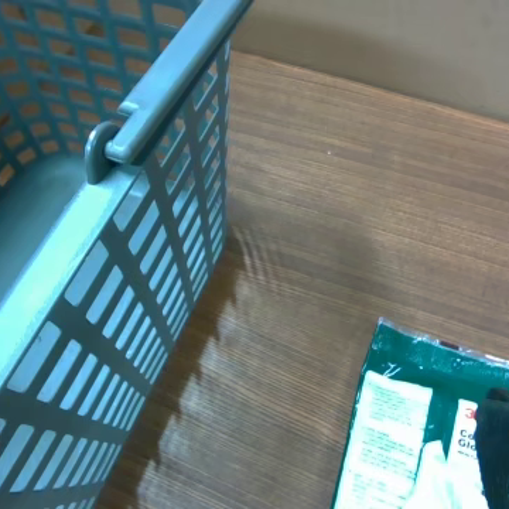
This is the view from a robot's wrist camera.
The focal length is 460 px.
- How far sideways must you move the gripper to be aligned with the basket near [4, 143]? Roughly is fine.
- Left by 0.22 metres.
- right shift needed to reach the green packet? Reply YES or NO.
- YES.
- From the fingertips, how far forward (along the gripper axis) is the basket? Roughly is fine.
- 0.36 metres.
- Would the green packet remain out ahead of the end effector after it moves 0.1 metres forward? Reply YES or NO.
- YES.
